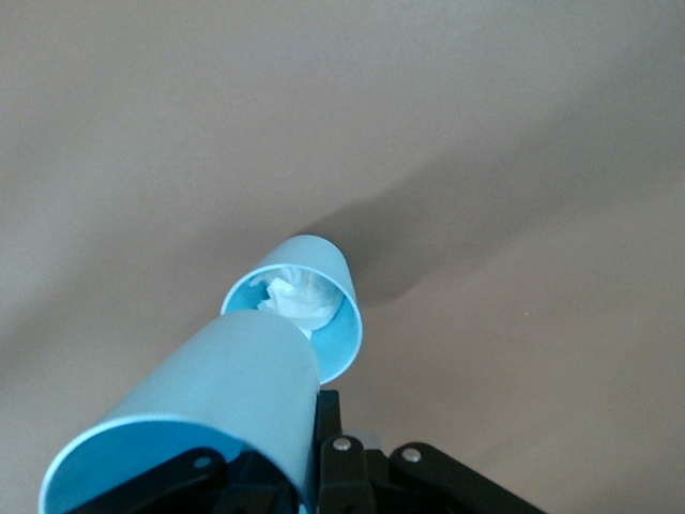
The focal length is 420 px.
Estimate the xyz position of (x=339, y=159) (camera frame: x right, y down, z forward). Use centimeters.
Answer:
(-0.4, -6.5, 27.2)

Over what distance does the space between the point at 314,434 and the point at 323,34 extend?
0.221 meters

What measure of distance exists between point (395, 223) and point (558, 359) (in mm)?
169

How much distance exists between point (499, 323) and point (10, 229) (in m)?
0.370

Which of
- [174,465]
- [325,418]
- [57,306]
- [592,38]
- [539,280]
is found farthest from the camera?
[57,306]

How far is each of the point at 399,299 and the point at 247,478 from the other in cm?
21.7

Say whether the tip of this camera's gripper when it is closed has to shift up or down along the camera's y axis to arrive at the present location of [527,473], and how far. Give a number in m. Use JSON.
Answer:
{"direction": "down", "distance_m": 0.129}

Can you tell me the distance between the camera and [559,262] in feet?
0.956

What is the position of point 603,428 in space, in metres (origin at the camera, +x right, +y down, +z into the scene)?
(0.212, 0.140, 0.337)

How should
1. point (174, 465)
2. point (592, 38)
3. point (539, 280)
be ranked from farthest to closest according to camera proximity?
point (539, 280)
point (592, 38)
point (174, 465)

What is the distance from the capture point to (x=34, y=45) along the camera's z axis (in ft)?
0.833

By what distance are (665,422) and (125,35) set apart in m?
0.482

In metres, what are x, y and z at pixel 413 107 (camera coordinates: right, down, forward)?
(0.043, -0.095, 0.259)

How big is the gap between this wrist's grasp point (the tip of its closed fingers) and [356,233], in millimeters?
149

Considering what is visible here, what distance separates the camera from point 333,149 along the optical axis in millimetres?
270

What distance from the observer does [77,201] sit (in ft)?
0.954

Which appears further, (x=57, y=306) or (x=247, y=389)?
(x=57, y=306)

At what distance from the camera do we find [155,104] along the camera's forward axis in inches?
10.39

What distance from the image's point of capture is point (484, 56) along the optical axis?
246mm

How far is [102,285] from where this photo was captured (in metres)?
0.315

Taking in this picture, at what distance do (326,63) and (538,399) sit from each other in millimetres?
298

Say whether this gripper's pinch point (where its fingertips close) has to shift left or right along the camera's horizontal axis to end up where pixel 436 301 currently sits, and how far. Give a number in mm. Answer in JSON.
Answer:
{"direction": "right", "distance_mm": 78}

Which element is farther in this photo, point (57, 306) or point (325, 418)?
point (57, 306)

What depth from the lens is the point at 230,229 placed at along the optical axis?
0.960 ft

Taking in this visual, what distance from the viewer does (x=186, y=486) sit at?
99 millimetres

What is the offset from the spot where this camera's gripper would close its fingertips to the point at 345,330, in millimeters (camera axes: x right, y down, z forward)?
(11, -14, 101)
